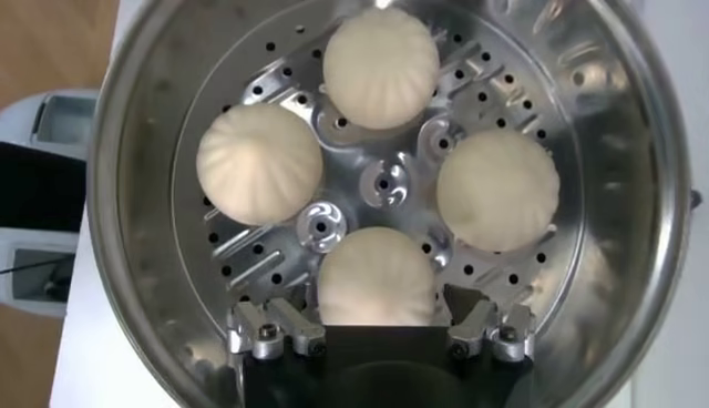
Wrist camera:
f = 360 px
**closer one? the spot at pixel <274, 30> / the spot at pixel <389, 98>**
spot at pixel <389, 98>

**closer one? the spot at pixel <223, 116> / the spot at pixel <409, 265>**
spot at pixel <223, 116>

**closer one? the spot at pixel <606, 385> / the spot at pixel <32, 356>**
spot at pixel <606, 385>

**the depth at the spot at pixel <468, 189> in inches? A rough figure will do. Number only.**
8

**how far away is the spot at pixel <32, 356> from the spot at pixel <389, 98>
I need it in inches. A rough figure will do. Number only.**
54

